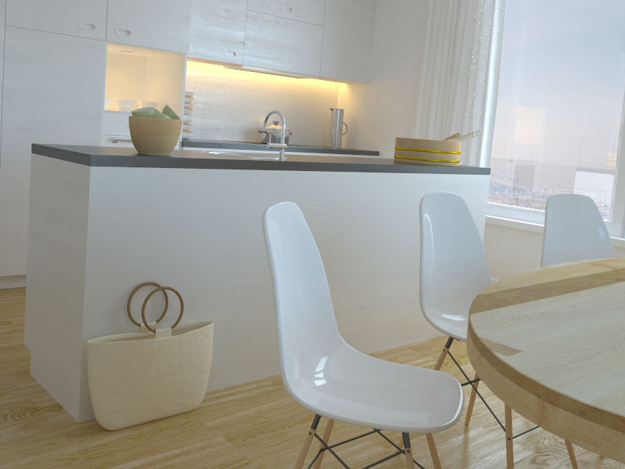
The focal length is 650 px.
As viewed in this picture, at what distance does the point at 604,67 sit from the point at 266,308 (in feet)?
9.90

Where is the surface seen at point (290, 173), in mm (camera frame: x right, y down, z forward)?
(-95, -262, 2777)

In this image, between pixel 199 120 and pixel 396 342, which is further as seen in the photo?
pixel 199 120

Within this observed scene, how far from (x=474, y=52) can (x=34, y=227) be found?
3548 millimetres

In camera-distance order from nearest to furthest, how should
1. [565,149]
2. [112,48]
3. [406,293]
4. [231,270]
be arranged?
[231,270] < [406,293] < [112,48] < [565,149]

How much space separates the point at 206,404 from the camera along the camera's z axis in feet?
8.43

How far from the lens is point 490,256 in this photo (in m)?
5.00

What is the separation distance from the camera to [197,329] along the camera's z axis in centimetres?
244

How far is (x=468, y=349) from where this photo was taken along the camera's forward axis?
1336mm

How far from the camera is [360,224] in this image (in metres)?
3.12

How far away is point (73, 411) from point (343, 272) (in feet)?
4.36

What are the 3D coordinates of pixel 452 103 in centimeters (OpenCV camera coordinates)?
(109, -103, 505)

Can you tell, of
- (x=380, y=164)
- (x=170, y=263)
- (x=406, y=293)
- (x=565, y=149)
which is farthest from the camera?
(x=565, y=149)

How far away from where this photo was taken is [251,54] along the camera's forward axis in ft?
16.1

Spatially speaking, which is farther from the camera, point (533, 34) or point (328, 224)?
point (533, 34)

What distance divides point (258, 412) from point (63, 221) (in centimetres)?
103

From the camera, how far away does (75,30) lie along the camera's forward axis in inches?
150

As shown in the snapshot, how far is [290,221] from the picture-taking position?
5.58ft

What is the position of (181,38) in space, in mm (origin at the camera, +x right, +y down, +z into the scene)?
(-887, -1323, 4279)

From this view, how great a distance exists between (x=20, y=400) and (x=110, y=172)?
95 cm

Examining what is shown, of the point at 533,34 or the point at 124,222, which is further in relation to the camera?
the point at 533,34

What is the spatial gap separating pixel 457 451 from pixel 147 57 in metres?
3.59

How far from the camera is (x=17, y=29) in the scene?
3583 millimetres
